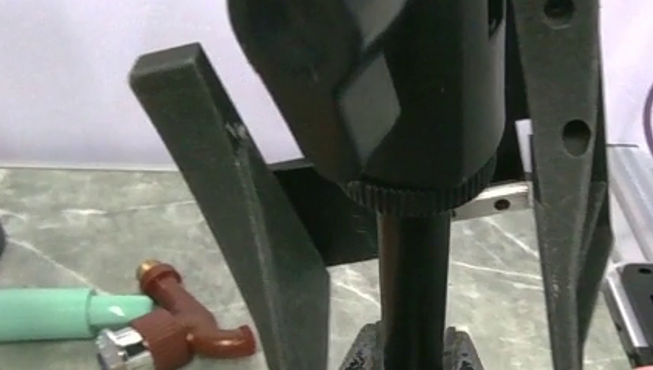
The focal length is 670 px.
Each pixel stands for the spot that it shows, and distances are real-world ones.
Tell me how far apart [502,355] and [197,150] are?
0.31 m

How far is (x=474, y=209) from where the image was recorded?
251 mm

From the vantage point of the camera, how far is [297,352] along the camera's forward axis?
0.659ft

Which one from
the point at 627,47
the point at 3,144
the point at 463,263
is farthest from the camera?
the point at 3,144

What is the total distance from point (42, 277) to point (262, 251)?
362mm

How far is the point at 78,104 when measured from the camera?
2.150ft

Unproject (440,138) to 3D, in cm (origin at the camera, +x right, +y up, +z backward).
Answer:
(1.7, 0.7, -9.6)

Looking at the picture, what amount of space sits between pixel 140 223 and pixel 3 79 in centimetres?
19.5

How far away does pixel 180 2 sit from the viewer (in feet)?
1.96

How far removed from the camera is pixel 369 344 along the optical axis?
4.77 inches

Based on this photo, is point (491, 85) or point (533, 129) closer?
point (491, 85)

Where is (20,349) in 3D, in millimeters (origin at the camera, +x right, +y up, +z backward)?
(-190, -105, -454)

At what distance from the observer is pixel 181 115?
0.20 meters

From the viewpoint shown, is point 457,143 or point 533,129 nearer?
point 457,143

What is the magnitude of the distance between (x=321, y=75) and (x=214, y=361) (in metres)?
0.38

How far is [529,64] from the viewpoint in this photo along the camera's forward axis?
0.17 m

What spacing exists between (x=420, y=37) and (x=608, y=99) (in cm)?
60.0

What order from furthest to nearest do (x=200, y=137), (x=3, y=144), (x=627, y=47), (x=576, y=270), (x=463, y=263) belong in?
(x=3, y=144)
(x=627, y=47)
(x=463, y=263)
(x=200, y=137)
(x=576, y=270)

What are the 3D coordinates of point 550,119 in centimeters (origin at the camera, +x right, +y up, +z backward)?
(5.9, 1.7, -17.1)

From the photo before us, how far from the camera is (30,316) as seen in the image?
1.461 ft

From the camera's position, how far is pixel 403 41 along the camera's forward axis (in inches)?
3.59

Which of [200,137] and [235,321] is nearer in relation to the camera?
[200,137]

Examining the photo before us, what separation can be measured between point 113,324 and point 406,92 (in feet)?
1.30
